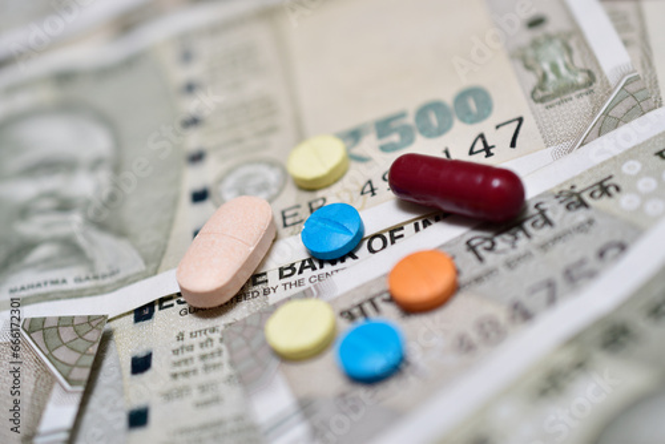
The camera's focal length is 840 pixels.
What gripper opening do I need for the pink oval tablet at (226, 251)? 0.4 inches
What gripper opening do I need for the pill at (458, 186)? 0.3 inches
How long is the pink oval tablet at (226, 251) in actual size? 0.7 inches
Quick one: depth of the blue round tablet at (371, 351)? 4.1 inches
